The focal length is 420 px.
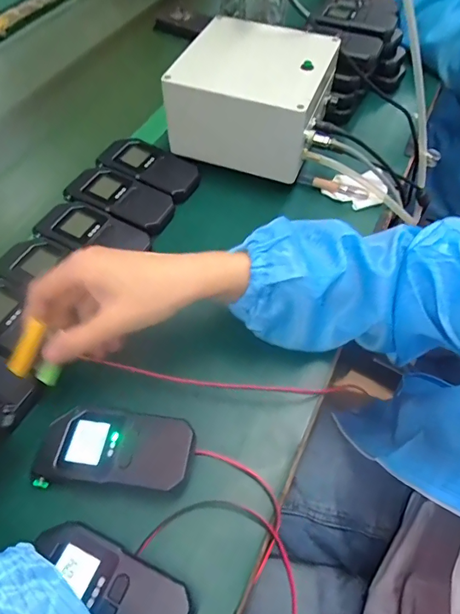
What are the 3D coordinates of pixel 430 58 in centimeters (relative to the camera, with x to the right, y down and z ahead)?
(29.3, -36.3, 60.9)

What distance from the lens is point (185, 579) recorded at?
0.31 metres

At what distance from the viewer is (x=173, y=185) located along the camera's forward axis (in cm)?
47.8

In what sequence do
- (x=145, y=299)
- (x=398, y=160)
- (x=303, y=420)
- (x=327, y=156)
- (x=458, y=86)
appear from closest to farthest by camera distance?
(x=145, y=299), (x=303, y=420), (x=327, y=156), (x=398, y=160), (x=458, y=86)

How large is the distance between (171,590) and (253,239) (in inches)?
9.81

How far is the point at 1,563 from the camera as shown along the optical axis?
0.23 metres

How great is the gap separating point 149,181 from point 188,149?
60mm

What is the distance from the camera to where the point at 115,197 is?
461mm

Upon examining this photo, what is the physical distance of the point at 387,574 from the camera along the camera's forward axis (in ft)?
1.25

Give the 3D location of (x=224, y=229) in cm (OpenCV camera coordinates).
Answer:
(-0.6, -9.1, 49.4)

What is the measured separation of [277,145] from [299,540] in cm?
41.8

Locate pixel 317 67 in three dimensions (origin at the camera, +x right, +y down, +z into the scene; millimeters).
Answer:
(95, -258, 448)

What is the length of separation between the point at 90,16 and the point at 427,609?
3.221 ft

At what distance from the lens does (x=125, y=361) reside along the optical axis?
436 mm

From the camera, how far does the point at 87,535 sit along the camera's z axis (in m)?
0.28

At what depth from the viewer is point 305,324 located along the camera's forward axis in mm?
350

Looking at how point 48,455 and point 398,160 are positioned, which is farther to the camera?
point 398,160

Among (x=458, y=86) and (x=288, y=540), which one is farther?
(x=458, y=86)

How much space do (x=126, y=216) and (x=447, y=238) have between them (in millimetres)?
311

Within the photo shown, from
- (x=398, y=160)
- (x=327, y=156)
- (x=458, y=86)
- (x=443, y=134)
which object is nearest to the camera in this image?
(x=327, y=156)

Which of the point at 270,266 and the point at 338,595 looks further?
the point at 338,595

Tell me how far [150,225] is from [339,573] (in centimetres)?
41.8

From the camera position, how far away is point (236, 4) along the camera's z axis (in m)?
0.54
